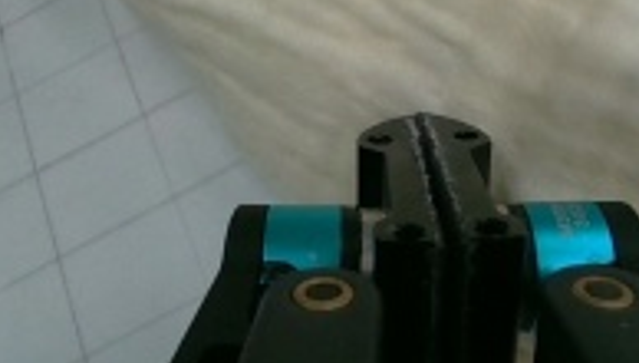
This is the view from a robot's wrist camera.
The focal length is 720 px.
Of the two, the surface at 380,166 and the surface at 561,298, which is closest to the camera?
The surface at 561,298.
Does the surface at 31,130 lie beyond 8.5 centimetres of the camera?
Yes.
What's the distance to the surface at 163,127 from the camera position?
13.7 centimetres.
